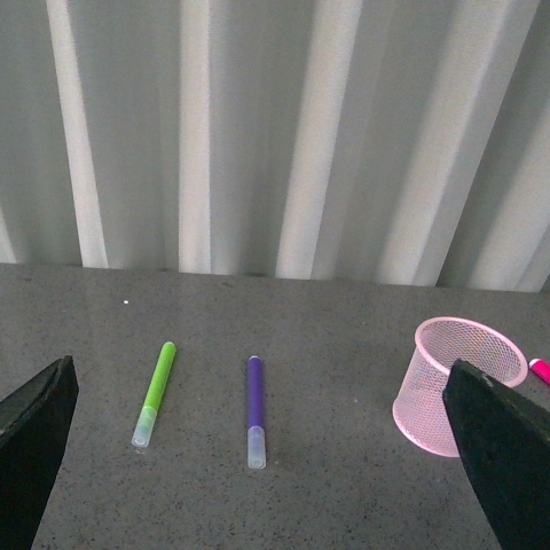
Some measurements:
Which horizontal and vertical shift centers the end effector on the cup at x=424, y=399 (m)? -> right by 0.177 / down by 0.223
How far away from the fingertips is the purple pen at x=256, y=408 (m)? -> 0.365
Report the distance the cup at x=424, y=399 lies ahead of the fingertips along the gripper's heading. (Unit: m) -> 0.220
